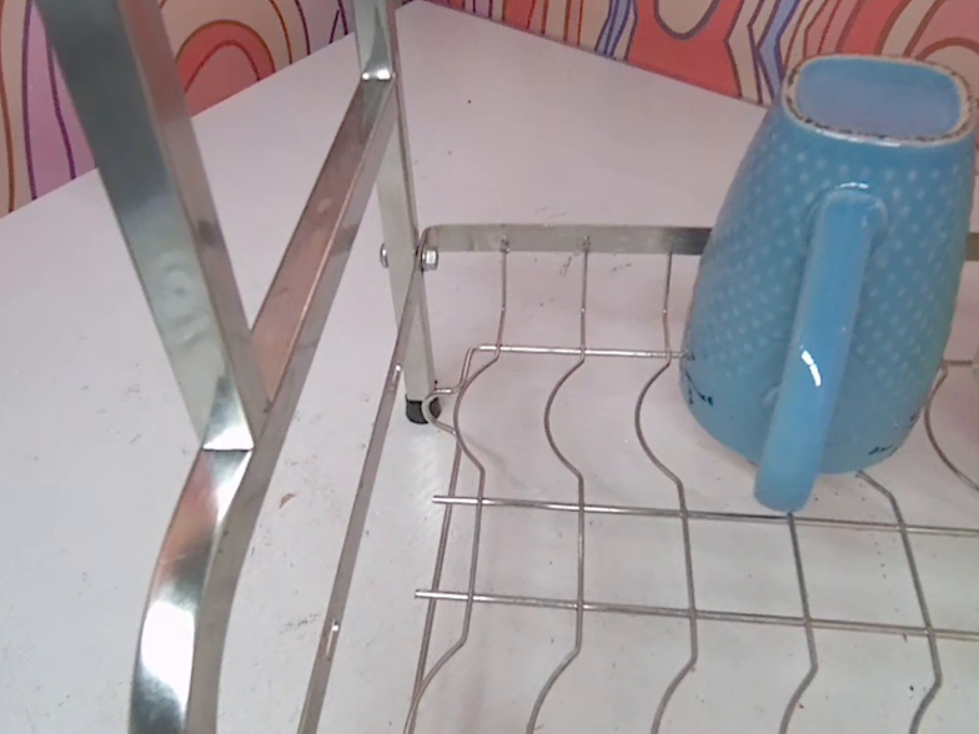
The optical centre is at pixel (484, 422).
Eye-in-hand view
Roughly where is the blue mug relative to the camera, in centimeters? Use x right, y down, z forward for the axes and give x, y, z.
10.3, -4.7, 21.9
